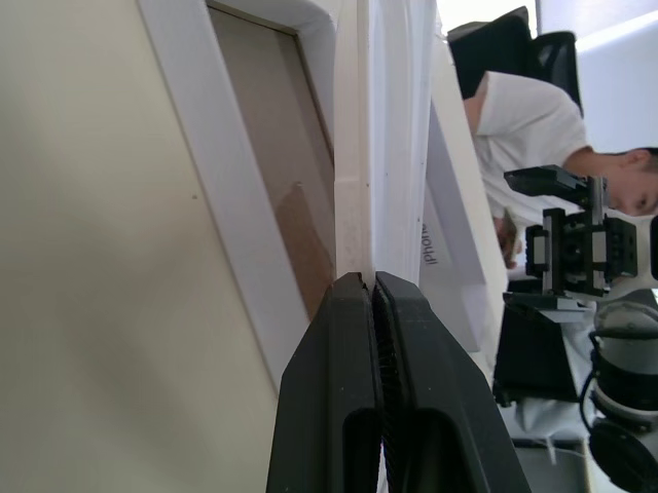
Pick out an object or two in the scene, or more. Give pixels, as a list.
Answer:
- white shirt [535, 113]

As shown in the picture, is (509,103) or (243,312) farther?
(509,103)

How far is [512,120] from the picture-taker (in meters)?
0.969

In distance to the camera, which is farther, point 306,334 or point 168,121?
point 168,121

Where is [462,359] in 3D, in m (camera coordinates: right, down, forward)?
(0.023, 0.019, 0.068)

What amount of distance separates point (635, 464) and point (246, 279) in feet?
1.229

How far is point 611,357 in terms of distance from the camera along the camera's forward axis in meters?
0.355

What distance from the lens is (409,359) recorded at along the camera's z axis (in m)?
0.063

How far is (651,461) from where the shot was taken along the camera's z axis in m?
0.329

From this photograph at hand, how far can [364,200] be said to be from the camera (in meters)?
0.093

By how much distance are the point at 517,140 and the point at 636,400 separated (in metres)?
0.762

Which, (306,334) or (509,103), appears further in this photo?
(509,103)

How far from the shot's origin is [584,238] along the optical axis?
10.42 inches

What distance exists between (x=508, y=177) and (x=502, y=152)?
0.783 m

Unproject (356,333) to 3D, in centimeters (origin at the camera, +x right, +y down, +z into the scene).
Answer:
(0.5, 1.5, 6.9)

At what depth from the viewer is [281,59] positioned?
22.9cm

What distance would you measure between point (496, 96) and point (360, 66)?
3.316 feet

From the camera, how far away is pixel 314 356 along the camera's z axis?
0.068 m
